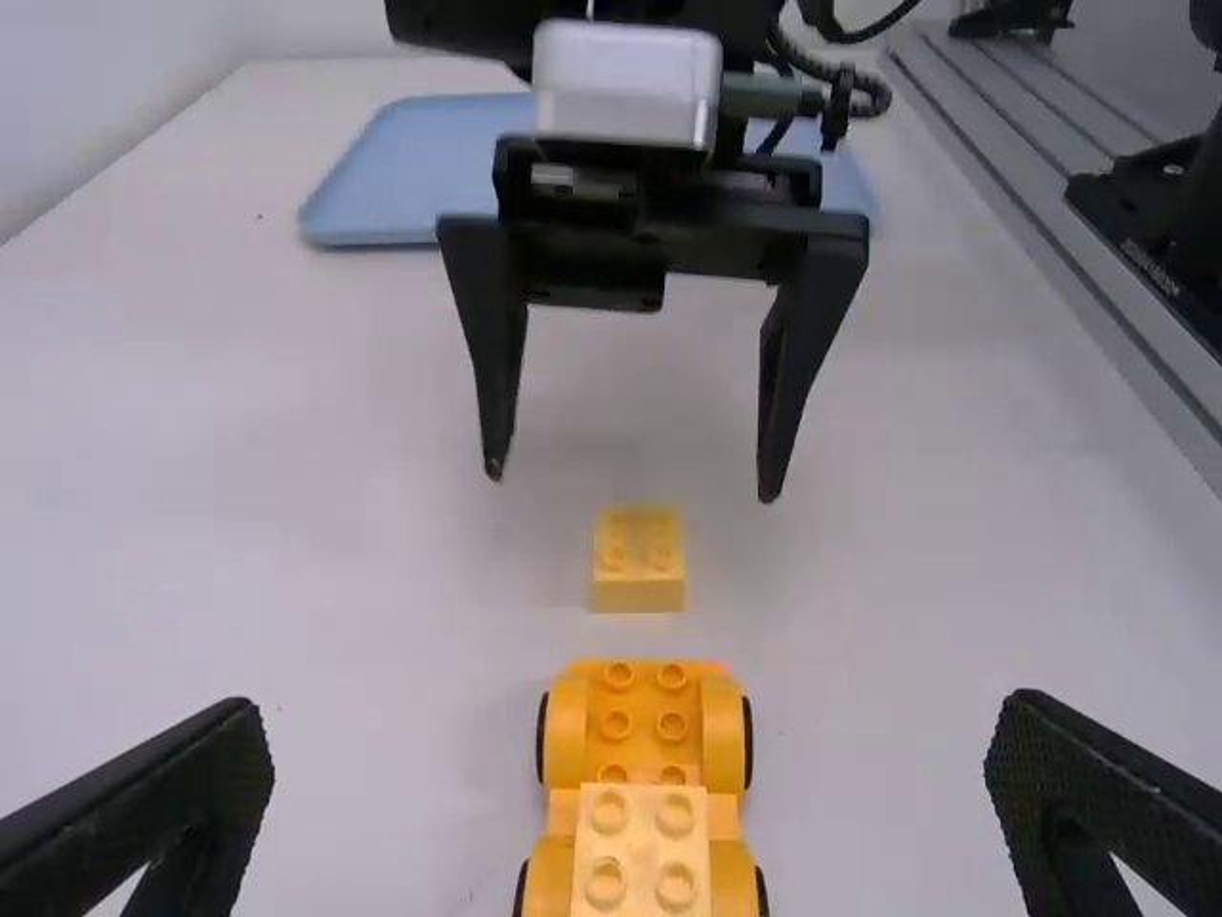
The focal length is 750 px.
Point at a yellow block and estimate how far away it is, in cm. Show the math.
Location: (638, 539)
Endpoints: (638, 507), (638, 610)
Size in the image = 610 - 507 = 103 px
Physical size ≈ 3.9 cm
Depth = focal length * physical size / size in the image = 750 * 3.9 / 103 = 28.4 cm
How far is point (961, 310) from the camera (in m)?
0.416
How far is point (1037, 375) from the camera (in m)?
0.371
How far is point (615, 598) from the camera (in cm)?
26.6
